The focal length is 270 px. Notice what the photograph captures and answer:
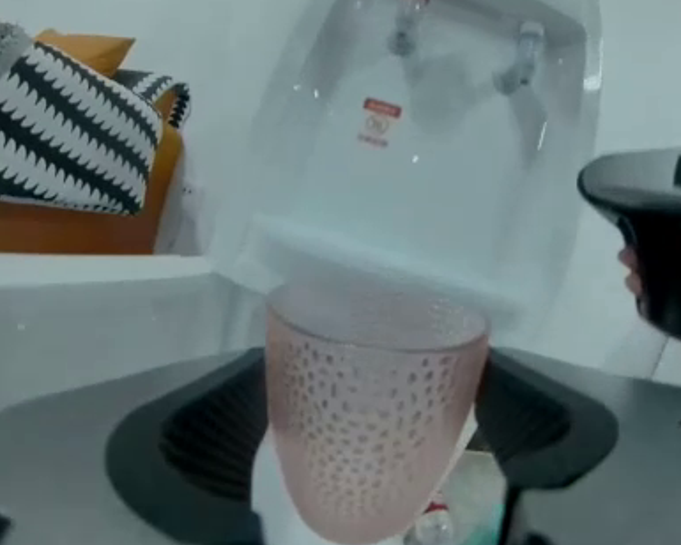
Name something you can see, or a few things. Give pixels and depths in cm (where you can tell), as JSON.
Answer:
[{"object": "shaggy black-and-white zigzag throw", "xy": [41, 122]}, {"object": "cup", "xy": [374, 425], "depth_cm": 6.6}]

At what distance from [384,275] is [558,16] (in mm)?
308

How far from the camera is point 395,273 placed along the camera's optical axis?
0.174 metres

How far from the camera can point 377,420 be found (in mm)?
66

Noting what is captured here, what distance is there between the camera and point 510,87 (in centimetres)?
18.2

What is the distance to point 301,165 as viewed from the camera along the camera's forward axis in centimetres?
21.8

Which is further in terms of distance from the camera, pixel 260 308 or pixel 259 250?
pixel 260 308

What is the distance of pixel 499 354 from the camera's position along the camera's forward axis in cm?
7.5

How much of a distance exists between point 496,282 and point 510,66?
8.48 inches

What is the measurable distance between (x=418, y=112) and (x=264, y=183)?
0.147m

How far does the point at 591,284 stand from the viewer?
41.0 cm

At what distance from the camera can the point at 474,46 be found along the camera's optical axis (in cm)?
17.9

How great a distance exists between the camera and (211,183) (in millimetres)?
544

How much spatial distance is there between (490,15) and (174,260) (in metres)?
0.386

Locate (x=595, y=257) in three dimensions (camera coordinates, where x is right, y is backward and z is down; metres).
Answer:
(0.510, -0.401, -0.008)

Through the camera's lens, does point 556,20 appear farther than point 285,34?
No

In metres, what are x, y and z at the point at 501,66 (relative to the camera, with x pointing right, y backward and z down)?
(0.153, -0.180, -0.196)
